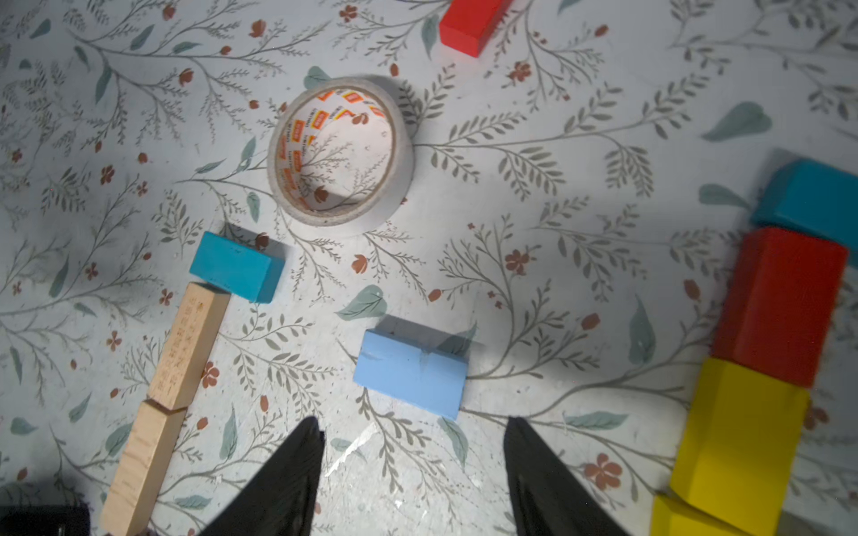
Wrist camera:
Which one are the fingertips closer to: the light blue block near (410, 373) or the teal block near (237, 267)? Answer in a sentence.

The light blue block is nearer.

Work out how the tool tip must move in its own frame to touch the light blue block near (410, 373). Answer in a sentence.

It's 0.4 cm to the left, 3.6 cm down and 5.9 cm forward.

